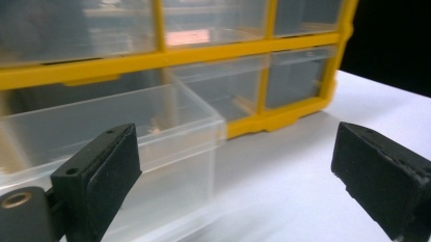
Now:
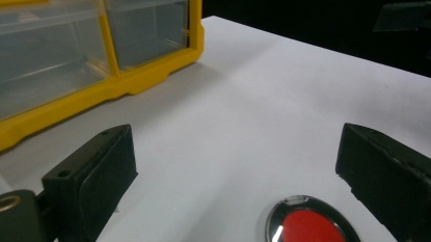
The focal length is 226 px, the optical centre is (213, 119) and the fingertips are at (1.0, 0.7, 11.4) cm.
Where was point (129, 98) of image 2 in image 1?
[264, 134]
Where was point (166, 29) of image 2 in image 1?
[301, 81]
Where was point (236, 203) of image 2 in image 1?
out of view
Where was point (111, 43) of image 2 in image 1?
[264, 88]
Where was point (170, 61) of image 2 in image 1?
[303, 107]
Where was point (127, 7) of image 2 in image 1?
[285, 62]
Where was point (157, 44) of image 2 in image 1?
[291, 92]
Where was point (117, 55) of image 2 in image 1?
[267, 98]
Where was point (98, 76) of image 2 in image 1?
[245, 113]
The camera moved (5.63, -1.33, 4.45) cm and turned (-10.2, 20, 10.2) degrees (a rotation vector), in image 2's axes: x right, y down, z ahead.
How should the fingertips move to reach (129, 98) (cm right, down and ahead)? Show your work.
Same point in image 1: (264, 134)
Lens distortion: small
With the camera's turn undone = (264, 134) rotated by (10.2, -20, -10.2) degrees = (183, 91)
Shift in x = 183 − 129 = 54 px
Pixels from centre = 183 − 213 = -30 px
Depth = (focal length × move right − pixels from centre × move ahead) / shift = (226 × 5.63 − (-30) × 4.45) / 54 = (1272.38 − (-133.5)) / 54 = 1405.88 / 54 = 26.0 cm
Right of the camera = (x − centre x) × depth / focal length = (129 − 213) × 26.0 / 226 = -9.7 cm
Down from the camera = (y − centre y) × depth / focal length = (98 − 119) × 26.0 / 226 = -2.4 cm
From the fingertips = (right, down, depth) − fingertips = (-9.7, -2.4, 26.0) − (1.0, 0.7, 11.4) = (-10.7, -3.1, 14.6) cm
Between the fingers? no
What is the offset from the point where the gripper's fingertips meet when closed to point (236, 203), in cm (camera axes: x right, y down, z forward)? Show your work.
Same point in image 1: out of view, so can't triangulate
Estimated depth ≈ 17.1 cm
Right of the camera = (x − centre x) × depth / focal length = (236 − 213) × 17.1 / 226 = 1.7 cm
Down from the camera = (y − centre y) × depth / focal length = (203 − 119) × 17.1 / 226 = 6.4 cm
From the fingertips = (right, down, depth) − fingertips = (1.7, 6.4, 17.1) − (1.0, 0.7, 11.4) = (0.7, 5.7, 5.7) cm
Between the fingers? no
